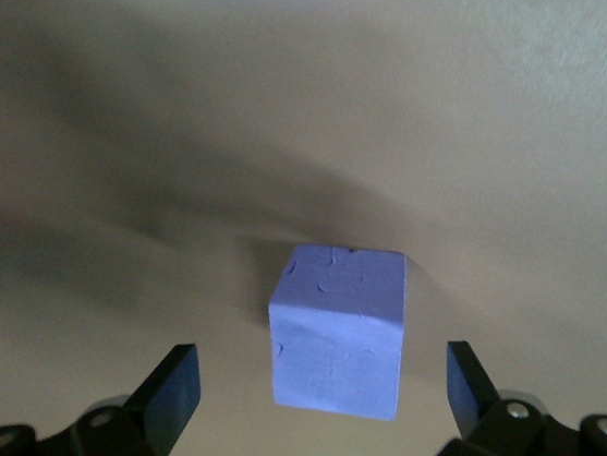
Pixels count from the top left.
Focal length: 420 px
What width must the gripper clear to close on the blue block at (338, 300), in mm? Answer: The real-world width of the blue block at (338, 300) is close to 58mm.
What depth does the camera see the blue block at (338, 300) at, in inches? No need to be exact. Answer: The distance between the lens and the blue block at (338, 300) is 7in.
